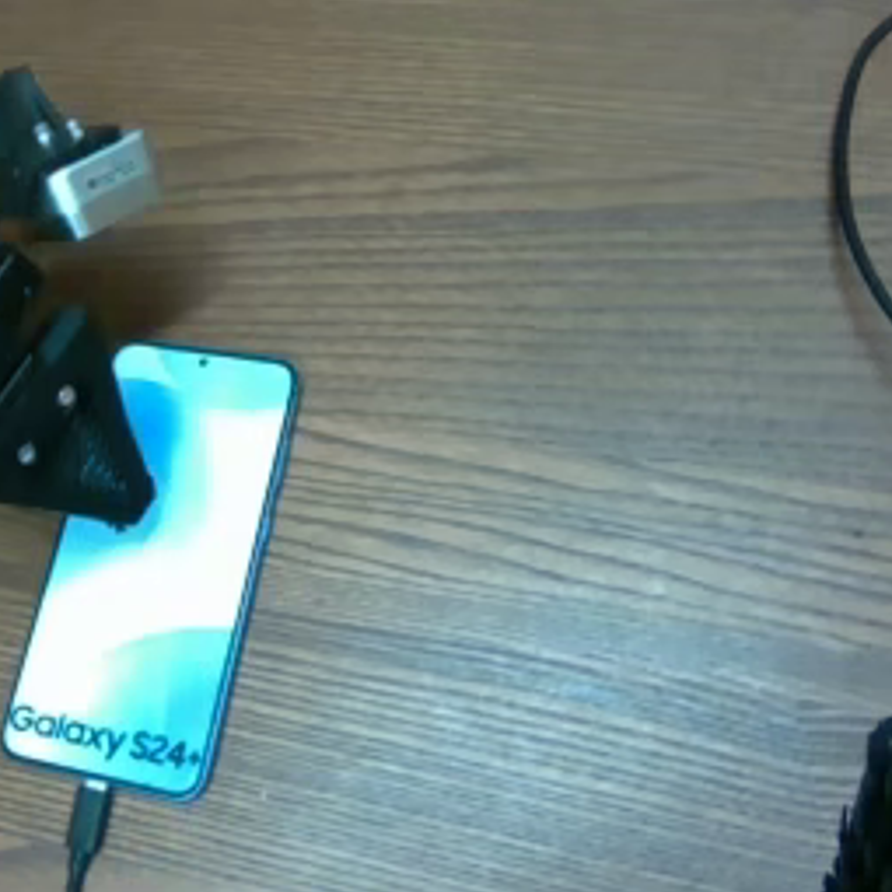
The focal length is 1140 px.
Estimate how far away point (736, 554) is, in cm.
37.8
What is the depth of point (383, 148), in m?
0.46
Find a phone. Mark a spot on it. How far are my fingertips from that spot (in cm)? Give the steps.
Where the fingertips would meet: at (298, 807), depth ≈ 9.5 cm
Phone: at (152, 582), depth ≈ 40.1 cm
Forward = object depth - fingertip depth = 40.1 - 9.5 = 30.6 cm
Right of the fingertips ≈ -5.2 cm
Down from the fingertips ≈ 3.3 cm
Distance = sqrt(forward^2 + right^2 + down^2) = sqrt(30.6^2 + (-5.2)^2 + 3.3^2) = 31.2 cm
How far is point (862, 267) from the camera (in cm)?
40.5
